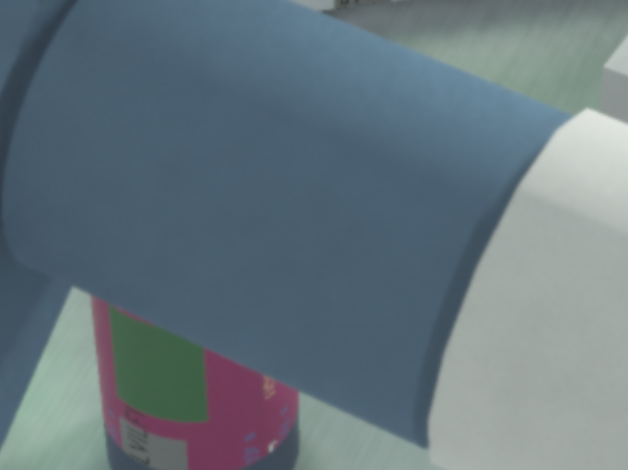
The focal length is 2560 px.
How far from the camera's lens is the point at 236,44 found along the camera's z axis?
356 mm

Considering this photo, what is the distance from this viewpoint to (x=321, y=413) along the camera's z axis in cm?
59.2

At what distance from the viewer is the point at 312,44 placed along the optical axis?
0.357 metres

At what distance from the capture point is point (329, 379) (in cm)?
35.3
